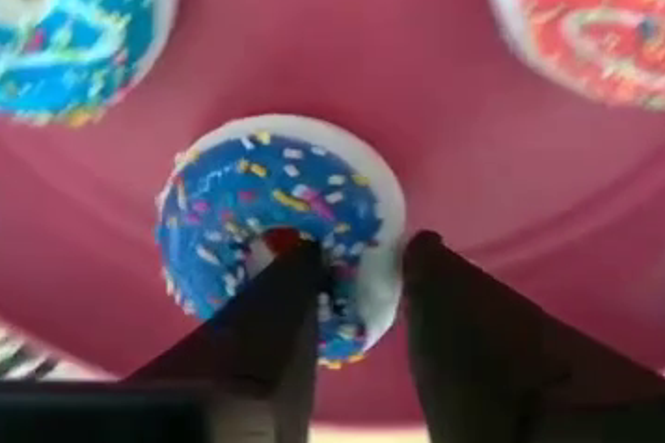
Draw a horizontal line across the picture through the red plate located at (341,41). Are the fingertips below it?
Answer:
Yes.
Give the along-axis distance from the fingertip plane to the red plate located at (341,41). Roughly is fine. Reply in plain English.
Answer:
Close to 7 mm.
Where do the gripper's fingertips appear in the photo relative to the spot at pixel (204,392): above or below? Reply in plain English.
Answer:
The gripper's fingertips appear above the spot at pixel (204,392) in the photo.
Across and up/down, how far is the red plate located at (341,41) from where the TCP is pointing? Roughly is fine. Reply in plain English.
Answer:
Correction is 5 mm to the left and 39 mm up.
